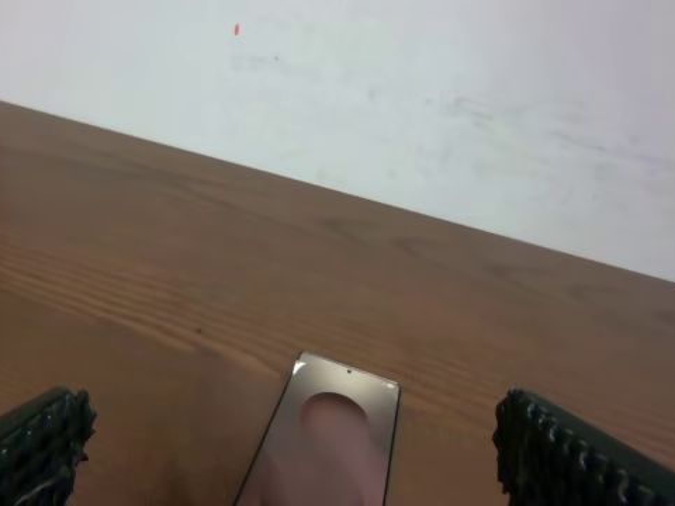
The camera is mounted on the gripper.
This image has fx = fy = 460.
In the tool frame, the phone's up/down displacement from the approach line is sixteen centimetres down.
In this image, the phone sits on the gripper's right.
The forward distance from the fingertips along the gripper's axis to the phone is twelve centimetres.
